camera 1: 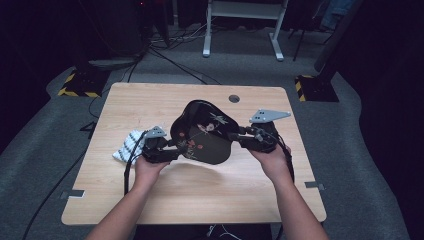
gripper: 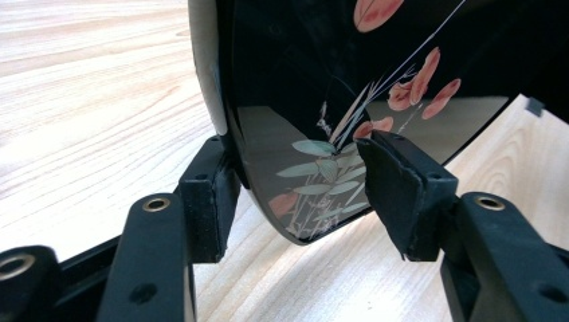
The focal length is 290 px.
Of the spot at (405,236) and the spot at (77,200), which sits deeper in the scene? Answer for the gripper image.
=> The spot at (77,200)
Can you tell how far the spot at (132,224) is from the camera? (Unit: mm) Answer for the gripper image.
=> Roughly 66 millimeters
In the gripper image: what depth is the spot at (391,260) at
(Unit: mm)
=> Roughly 186 millimeters
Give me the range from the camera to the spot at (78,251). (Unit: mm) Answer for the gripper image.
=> Roughly 140 millimeters
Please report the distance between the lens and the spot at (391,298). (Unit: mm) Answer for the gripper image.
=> Roughly 171 millimeters
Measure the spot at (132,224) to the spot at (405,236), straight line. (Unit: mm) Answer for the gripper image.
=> Roughly 70 millimeters
